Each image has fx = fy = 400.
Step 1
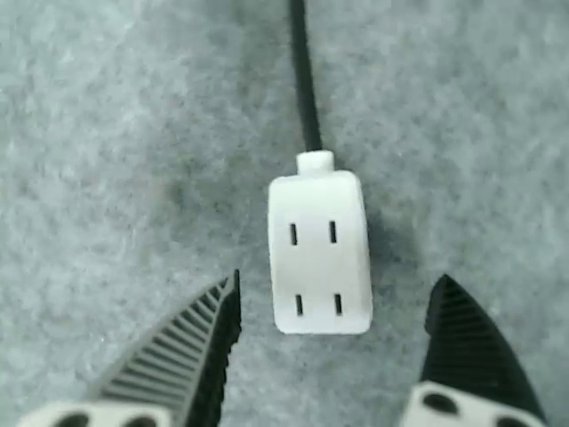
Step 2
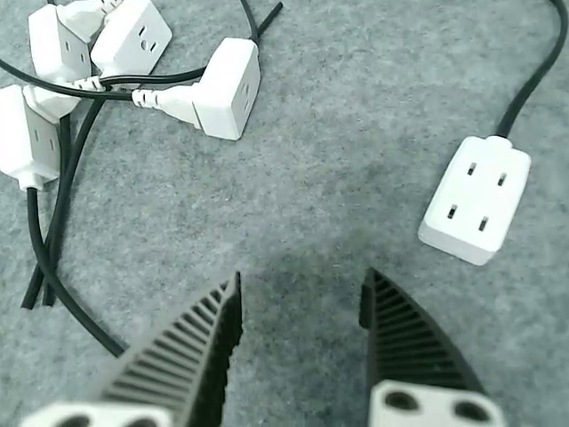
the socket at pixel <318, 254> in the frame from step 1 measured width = 0.029 m
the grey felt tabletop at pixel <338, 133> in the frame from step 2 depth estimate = 0.209 m
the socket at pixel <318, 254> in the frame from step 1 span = 0.054 m
